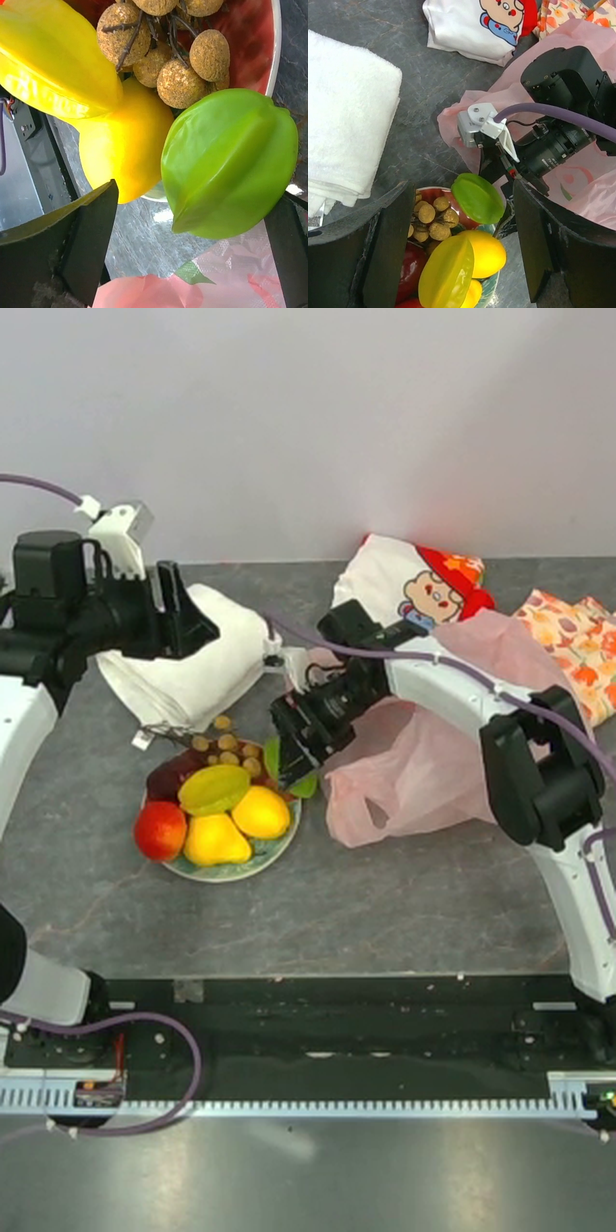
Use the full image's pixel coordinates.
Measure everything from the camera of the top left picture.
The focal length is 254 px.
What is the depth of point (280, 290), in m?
0.180
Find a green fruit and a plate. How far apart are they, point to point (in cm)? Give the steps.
Green fruit: pixel (228, 162), depth ≈ 10.2 cm
Plate: pixel (274, 37), depth ≈ 12.1 cm
Offset in the image plane ≈ 6.5 cm
Depth offset = 12.1 − 10.2 = 1.9 cm
Straight-line distance = √(offset in the image plane² + depth offset²) = √(6.5² + 1.9²) = 6.8 cm
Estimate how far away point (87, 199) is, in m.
0.115
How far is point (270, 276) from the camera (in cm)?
18.4
